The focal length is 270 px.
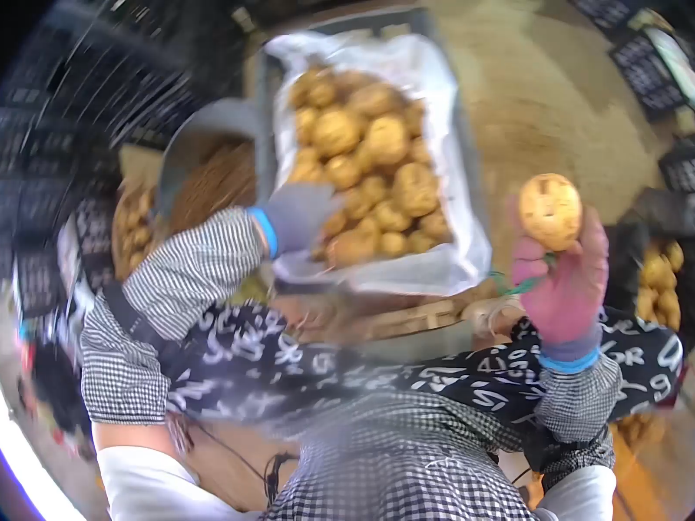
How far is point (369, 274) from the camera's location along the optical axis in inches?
14.34

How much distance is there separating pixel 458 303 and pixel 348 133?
0.482 metres

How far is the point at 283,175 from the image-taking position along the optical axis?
17.10 inches

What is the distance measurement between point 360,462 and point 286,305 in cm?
40.3

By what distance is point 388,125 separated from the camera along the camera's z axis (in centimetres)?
41.6

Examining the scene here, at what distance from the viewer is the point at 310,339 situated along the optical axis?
78.5 cm

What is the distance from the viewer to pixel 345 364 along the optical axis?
1.353 ft

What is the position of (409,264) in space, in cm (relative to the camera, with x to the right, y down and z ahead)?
(8.2, 0.5, 35.1)

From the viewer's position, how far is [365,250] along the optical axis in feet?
1.529

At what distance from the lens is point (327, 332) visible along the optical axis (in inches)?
29.41

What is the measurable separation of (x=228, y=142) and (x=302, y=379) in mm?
652

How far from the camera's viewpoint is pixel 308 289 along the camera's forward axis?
0.399m

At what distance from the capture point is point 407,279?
0.346 m

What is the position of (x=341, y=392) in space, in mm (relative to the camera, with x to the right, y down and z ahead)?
(-11, 184, 343)

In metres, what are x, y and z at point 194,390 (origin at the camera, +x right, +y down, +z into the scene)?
(-0.206, 0.168, 0.280)

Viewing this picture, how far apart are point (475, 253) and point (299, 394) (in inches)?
11.96

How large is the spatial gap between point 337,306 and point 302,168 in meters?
0.387
